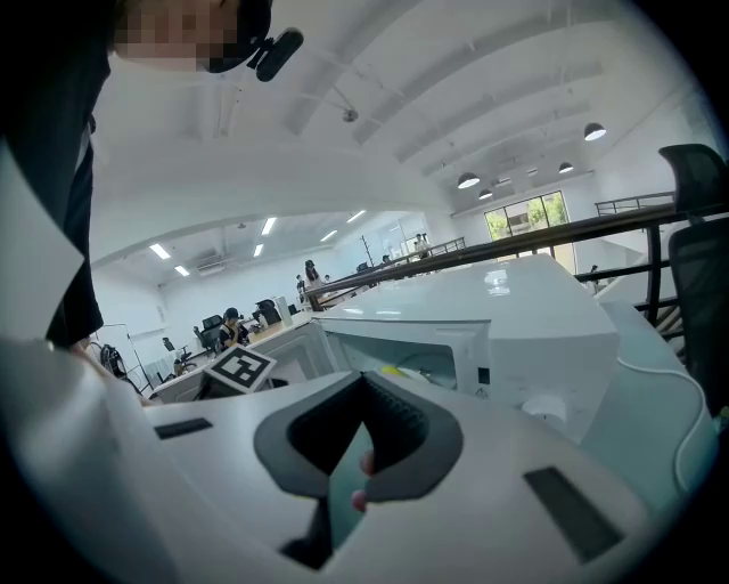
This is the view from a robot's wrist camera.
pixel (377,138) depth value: 3.04 metres
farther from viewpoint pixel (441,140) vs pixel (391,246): pixel (391,246)
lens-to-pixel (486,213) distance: 4.91 metres
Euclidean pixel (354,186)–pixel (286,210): 1.50 metres
